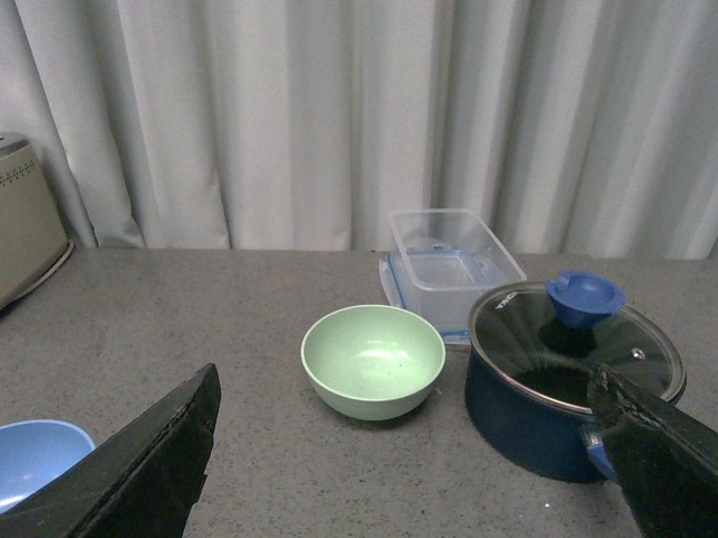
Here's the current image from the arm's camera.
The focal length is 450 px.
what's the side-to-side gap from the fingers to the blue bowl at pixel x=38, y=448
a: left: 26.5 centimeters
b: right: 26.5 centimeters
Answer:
a
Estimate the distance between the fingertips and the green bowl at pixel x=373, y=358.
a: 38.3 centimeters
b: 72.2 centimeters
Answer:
a
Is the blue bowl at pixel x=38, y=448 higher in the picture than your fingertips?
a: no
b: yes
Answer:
a
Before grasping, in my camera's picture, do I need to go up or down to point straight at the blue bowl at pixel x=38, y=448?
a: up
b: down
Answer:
b
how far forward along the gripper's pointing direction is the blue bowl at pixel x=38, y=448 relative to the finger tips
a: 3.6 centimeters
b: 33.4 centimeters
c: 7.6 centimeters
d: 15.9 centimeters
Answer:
d
